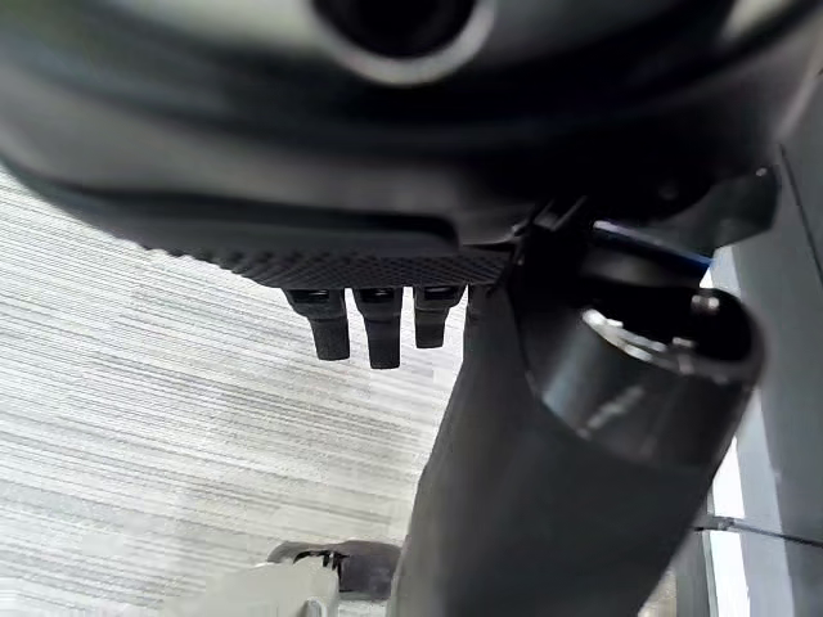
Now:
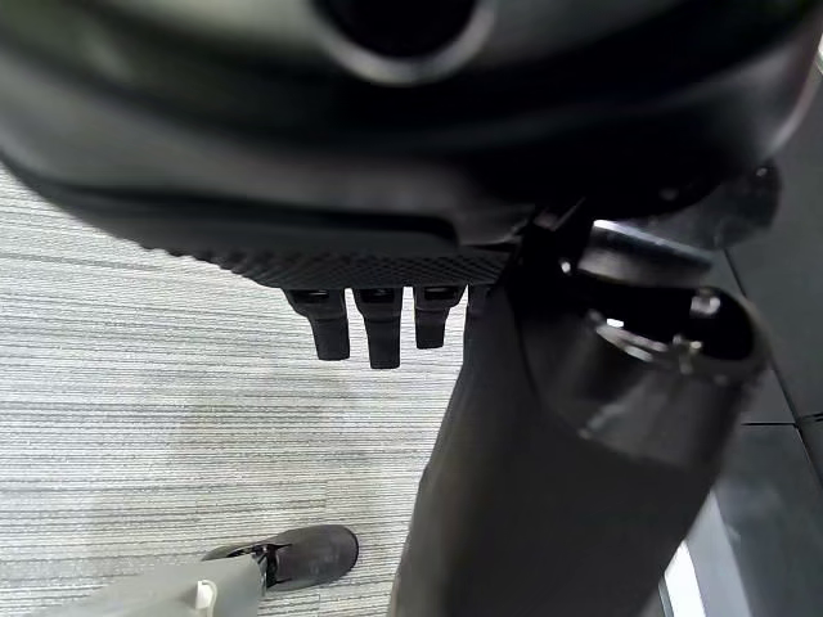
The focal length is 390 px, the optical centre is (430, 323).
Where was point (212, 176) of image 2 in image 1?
on the gripper
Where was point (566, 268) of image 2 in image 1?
moved
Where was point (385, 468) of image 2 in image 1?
hidden
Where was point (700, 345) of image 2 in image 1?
on the gripper
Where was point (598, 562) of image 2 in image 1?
on the gripper
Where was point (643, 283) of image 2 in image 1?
on the gripper
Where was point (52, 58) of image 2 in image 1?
on the gripper
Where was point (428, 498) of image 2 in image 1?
on the gripper
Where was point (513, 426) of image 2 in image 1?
on the gripper
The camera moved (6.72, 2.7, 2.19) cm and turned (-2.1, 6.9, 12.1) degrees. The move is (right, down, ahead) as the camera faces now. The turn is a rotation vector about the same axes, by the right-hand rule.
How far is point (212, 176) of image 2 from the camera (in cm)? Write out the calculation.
Match in image 1: it moves with the camera, so can't triangulate
Estimated depth ≈ 5.7 cm
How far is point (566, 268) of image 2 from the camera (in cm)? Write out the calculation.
Match in image 1: it moved, so can't triangulate
Estimated depth ≈ 7.2 cm
